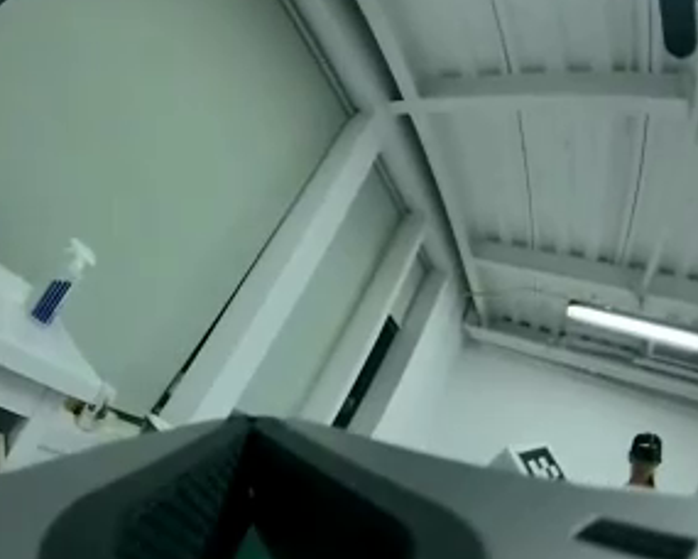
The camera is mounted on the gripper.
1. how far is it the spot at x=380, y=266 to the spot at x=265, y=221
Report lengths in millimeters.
about 1221 mm
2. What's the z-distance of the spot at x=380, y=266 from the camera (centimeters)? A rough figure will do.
about 284 cm
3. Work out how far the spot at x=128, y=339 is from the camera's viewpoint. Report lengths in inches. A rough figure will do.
about 54 in
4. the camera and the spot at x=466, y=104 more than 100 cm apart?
yes
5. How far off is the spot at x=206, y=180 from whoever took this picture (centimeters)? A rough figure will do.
about 148 cm
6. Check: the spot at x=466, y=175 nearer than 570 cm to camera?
yes
